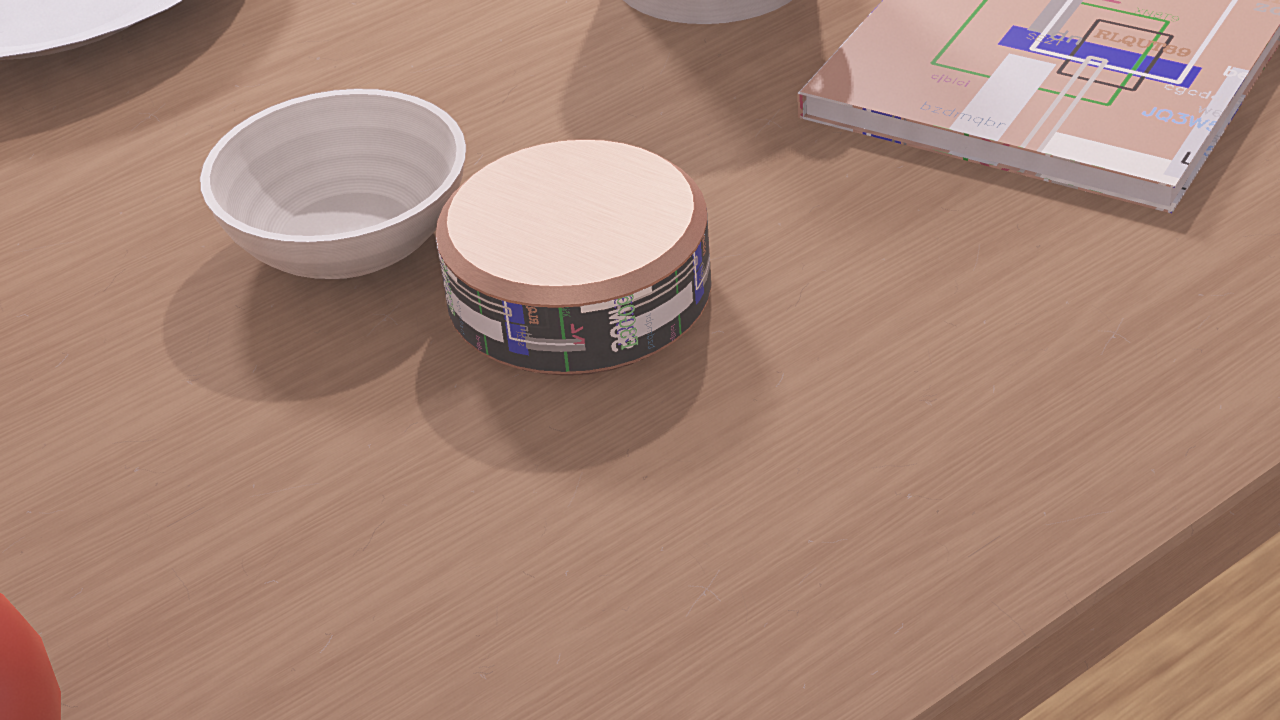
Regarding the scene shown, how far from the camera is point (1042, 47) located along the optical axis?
0.755 meters

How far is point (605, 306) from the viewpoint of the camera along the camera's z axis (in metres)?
0.631

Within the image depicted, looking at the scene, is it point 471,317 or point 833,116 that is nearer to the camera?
point 471,317

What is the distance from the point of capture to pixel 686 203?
65.7 cm

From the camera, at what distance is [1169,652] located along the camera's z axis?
1.434 m

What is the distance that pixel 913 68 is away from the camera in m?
0.751

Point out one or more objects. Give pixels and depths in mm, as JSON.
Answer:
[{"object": "bowl", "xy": [335, 181], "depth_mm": 729}]

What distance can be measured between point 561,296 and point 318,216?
12.8 centimetres

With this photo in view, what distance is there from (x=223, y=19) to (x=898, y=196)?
290mm

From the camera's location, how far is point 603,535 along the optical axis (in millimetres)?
597

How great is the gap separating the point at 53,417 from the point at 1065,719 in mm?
901

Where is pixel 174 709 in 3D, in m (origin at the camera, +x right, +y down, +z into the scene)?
(-0.123, 0.092, 0.559)

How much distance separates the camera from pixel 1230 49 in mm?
746

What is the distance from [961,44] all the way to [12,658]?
1.359 feet

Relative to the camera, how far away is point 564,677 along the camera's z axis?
558 mm

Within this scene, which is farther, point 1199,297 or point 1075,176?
point 1075,176

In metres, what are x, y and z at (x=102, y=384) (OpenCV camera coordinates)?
(-0.169, 0.008, 0.664)

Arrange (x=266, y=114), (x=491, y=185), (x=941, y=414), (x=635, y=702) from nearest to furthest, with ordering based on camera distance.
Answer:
(x=635, y=702) → (x=941, y=414) → (x=491, y=185) → (x=266, y=114)
